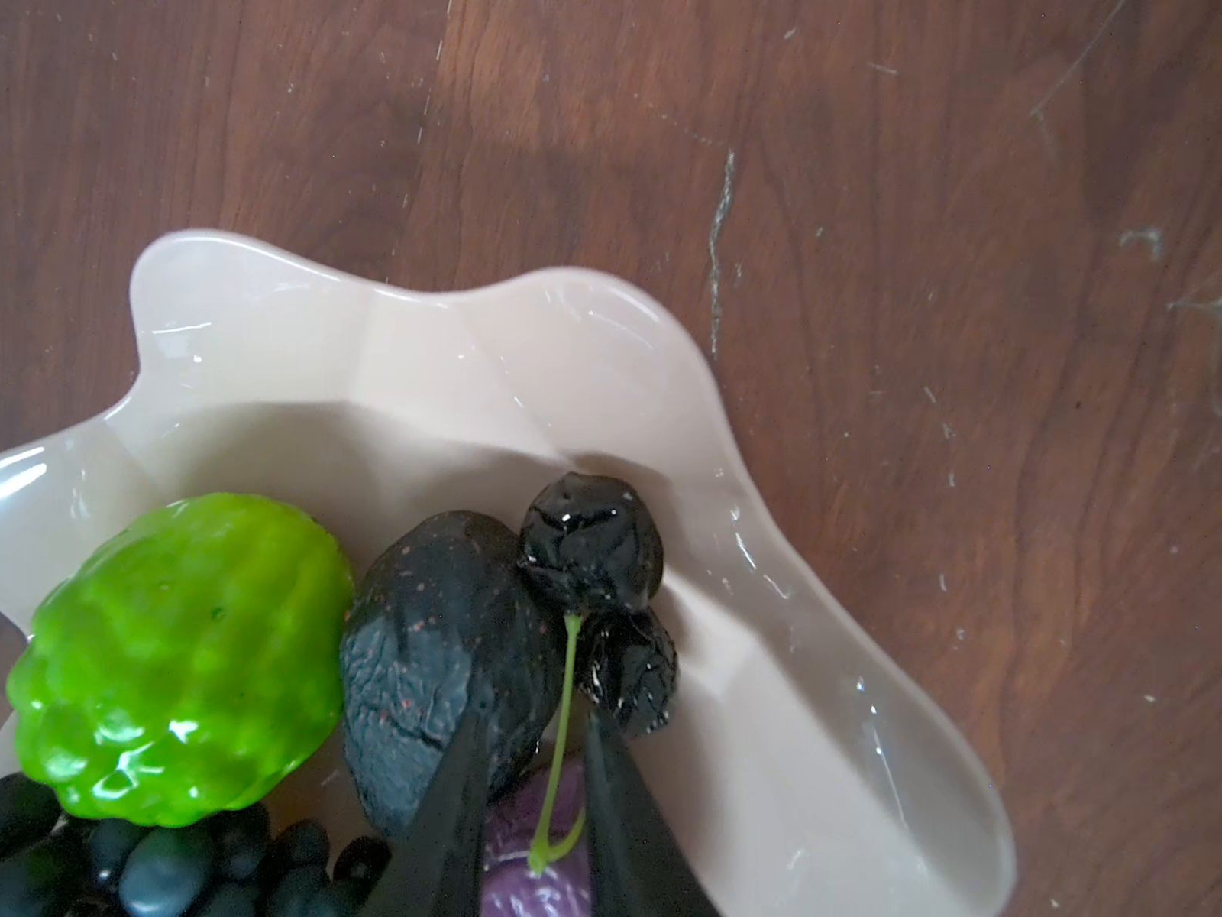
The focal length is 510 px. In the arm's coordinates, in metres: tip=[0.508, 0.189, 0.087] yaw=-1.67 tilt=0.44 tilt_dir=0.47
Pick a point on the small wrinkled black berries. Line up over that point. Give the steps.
Small wrinkled black berries: at (589, 547)
Going straight down, the gripper lands at: (557, 675)
Offset right in the picture ≈ 0.006 m
Offset up in the picture ≈ 0.028 m
Picture right, in the arm's axes = (cos(yaw), sin(yaw)) = (cos(-1.67), sin(-1.67)) = (-0.099, -0.995)
Picture up, in the arm's axes = (-sin(yaw), cos(yaw)) = (0.995, -0.099)
Move = offset right * picture right + offset up * picture up = 0.006 * (-0.099, -0.995) + 0.028 * (0.995, -0.099) = (0.027, -0.009) m
Goal = tip + move = (0.508, 0.189) + (0.027, -0.009) = (0.535, 0.180) m
Length of the move = sqrt(0.027^2 + (-0.009)^2) = 0.028 m
Lined up to begin with (within 0.02 m)? 0.028 >= 0.02, so no
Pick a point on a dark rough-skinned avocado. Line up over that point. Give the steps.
Dark rough-skinned avocado: at (442, 635)
Going straight down, the gripper lands at: (557, 675)
Offset right in the picture ≈ -0.023 m
Offset up in the picture ≈ 0.010 m
Picture right, in the arm's axes = (cos(yaw), sin(yaw)) = (cos(-1.67), sin(-1.67)) = (-0.099, -0.995)
Picture up, in the arm's axes = (-sin(yaw), cos(yaw)) = (0.995, -0.099)
Move = offset right * picture right + offset up * picture up = -0.023 * (-0.099, -0.995) + 0.010 * (0.995, -0.099) = (0.012, 0.022) m
Goal = tip + move = (0.508, 0.189) + (0.012, 0.022) = (0.520, 0.211) m
Length of the move = sqrt(0.012^2 + 0.022^2) = 0.025 m
Lined up to begin with (within 0.02 m)? 0.025 >= 0.02, so no
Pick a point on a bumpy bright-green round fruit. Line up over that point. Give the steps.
Bumpy bright-green round fruit: at (181, 659)
Going straight down, the gripper lands at: (557, 675)
Offset right in the picture ≈ -0.074 m
Offset up in the picture ≈ 0.007 m
Picture right, in the arm's axes = (cos(yaw), sin(yaw)) = (cos(-1.67), sin(-1.67)) = (-0.099, -0.995)
Picture up, in the arm's axes = (-sin(yaw), cos(yaw)) = (0.995, -0.099)
Move = offset right * picture right + offset up * picture up = -0.074 * (-0.099, -0.995) + 0.007 * (0.995, -0.099) = (0.014, 0.073) m
Goal = tip + move = (0.508, 0.189) + (0.014, 0.073) = (0.522, 0.262) m
Length of the move = sqrt(0.014^2 + 0.073^2) = 0.074 m
Lined up to begin with (within 0.02 m)? 0.074 >= 0.02, so no
